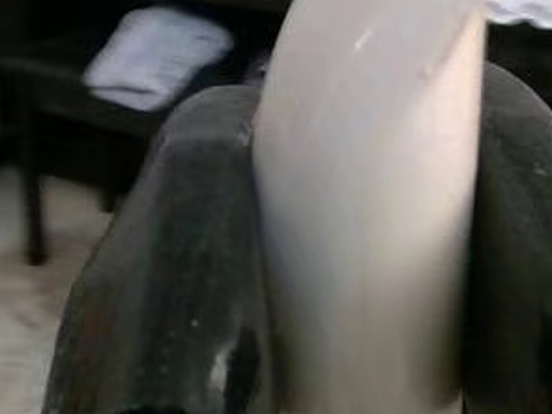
What distance separates point (354, 223) from the camera?
(a) 113 mm
(b) 68 mm
(c) 41 mm
(d) 24 mm
(b) 68 mm

How far does the camera sit from point (483, 246)?
(a) 37 mm
(b) 67 mm
(c) 121 mm
(b) 67 mm

distance from camera to point (461, 14)?
(a) 116 mm
(b) 34 mm
(c) 19 mm
(d) 63 mm
(d) 63 mm

How far is point (399, 165) from me, looking through this camera?
(a) 123 mm
(b) 35 mm
(c) 19 mm
(d) 66 mm
(d) 66 mm

